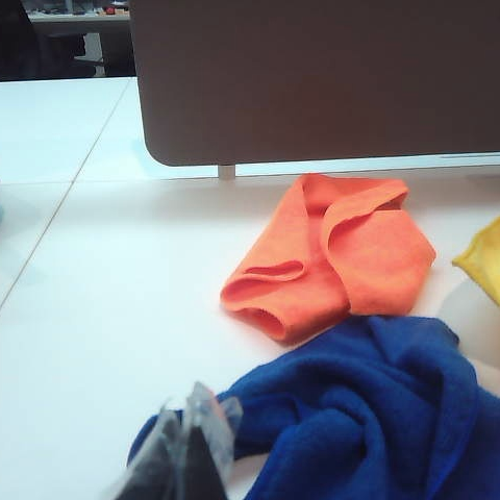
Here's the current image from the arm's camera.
[INFO] the orange cloth near x=340, y=252 horizontal side vs hand: Right
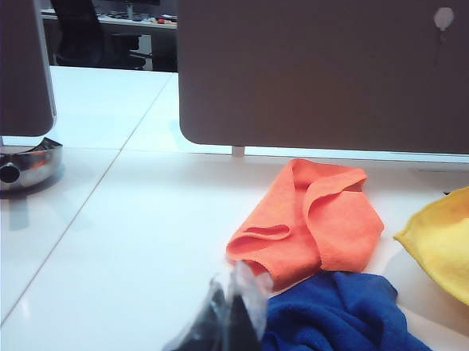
[INFO] the orange cloth near x=314, y=223 horizontal side vs hand: Right
